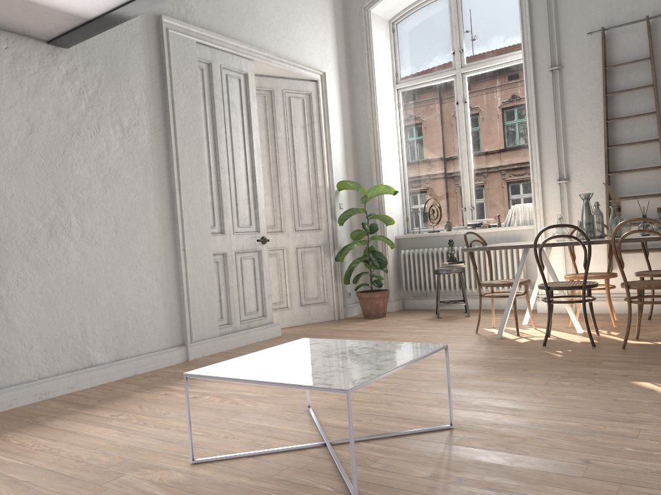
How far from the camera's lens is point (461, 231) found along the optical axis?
22.1ft

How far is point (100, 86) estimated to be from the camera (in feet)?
14.2

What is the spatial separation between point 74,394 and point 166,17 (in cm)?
313

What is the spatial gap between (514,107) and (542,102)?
2.23ft

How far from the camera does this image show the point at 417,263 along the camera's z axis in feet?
23.0

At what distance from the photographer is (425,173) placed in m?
7.30

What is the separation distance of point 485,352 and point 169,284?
2.60 m

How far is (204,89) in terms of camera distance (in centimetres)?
525

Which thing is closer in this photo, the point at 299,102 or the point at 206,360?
the point at 206,360

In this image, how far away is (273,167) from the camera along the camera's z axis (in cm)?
638

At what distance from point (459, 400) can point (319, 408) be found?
0.76m

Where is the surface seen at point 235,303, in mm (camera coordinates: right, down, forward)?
(-900, 481, 5413)

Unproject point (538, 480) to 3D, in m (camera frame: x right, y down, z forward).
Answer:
(0.74, 0.82, 2.05)

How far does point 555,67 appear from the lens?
5805 millimetres

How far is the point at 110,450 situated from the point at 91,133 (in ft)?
8.21

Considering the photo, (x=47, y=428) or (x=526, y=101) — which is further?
(x=526, y=101)

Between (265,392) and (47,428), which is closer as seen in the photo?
(47,428)

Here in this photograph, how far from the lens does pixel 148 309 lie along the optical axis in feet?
15.0

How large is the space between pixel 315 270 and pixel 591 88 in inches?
136

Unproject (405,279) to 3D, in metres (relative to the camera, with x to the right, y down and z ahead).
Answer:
(0.94, 0.34, 7.13)

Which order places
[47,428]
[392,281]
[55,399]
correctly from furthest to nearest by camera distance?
[392,281] > [55,399] > [47,428]

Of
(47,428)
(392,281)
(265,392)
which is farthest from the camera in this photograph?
(392,281)

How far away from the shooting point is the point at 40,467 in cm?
256
